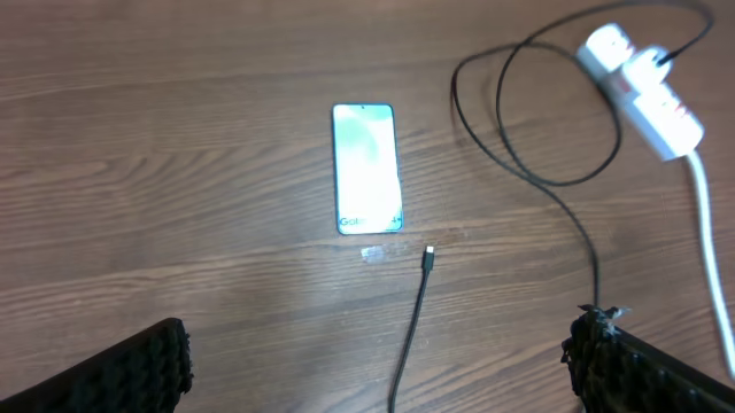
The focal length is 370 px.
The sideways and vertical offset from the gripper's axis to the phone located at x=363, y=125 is 0.6cm to the left and 3.8cm down.
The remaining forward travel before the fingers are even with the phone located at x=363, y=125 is 37.9cm.
